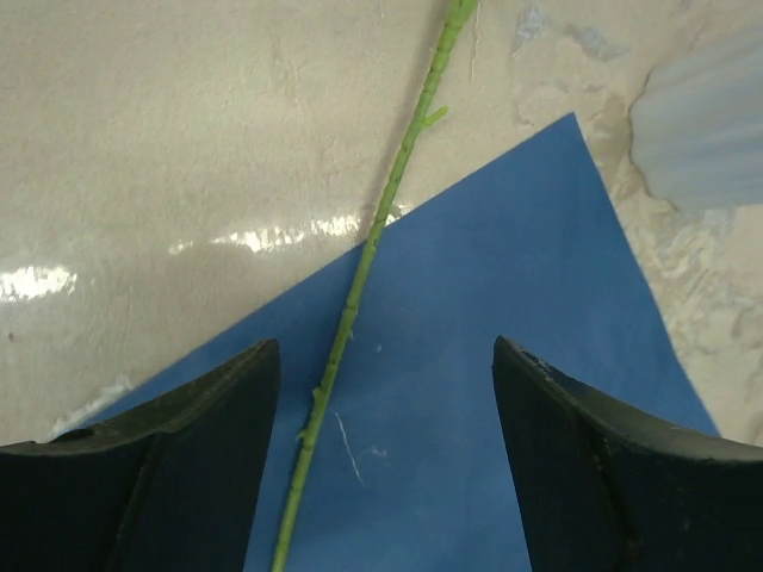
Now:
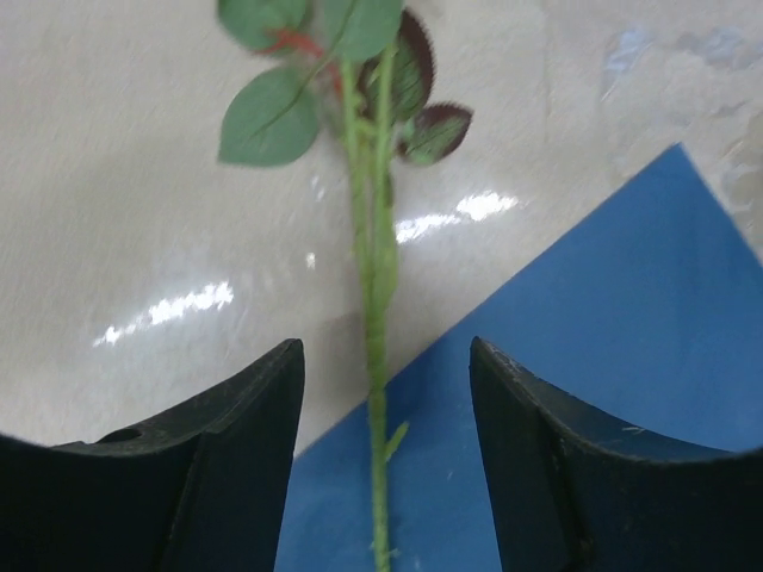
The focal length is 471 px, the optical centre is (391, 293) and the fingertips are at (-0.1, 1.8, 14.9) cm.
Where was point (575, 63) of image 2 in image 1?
[496, 23]
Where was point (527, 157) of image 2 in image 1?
[455, 88]
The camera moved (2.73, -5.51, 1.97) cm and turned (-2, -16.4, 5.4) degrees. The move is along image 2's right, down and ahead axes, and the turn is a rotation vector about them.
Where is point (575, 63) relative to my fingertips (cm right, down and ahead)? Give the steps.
In image 1: (496, 23)
Lens distortion: small
Corrected for the turn = (496, 23) rotated by (2, 16.4, -5.4) degrees = (624, -47)
Disparity in y = -47 - 63 = -110 px
Pixels from centre = -47 - 293 = -340 px
Depth = (focal length × move down - pixels from centre × move ahead) / disparity = (471 × (-5.51) - (-340) × 1.97) / (-110) = (-2595.21 - (-669.8)) / (-110) = -1925.41 / (-110) = 17.5 cm
Right of the camera ≈ 6.9 cm
Down from the camera ≈ -8.7 cm
From the fingertips = (right, down, depth) - fingertips = (6.9, -8.7, 17.5) - (-0.1, 1.8, 14.9) = (7.0, -10.5, 2.6) cm
Between the fingers? no
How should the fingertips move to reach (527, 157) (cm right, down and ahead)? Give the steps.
In image 1: (455, 88)
Lens distortion: small
Corrected for the turn = (455, 88) rotated by (2, 16.4, -5.4) degrees = (581, 38)
Disparity in y = 38 - 157 = -119 px
Pixels from centre = 38 - 293 = -255 px
Depth = (focal length × move down - pixels from centre × move ahead) / disparity = (471 × (-5.51) - (-255) × 1.97) / (-119) = (-2595.21 - (-502.35)) / (-119) = -2092.86 / (-119) = 17.6 cm
Right of the camera = (x - centre x) × depth / focal length = (527 - 391) × 17.6 / 471 = 5.1 cm
Down from the camera = (y - centre y) × depth / focal length = (157 - 293) × 17.6 / 471 = -5.1 cm
From the fingertips = (right, down, depth) - fingertips = (5.1, -5.1, 17.6) - (-0.1, 1.8, 14.9) = (5.2, -6.9, 2.7) cm
Between the fingers? no
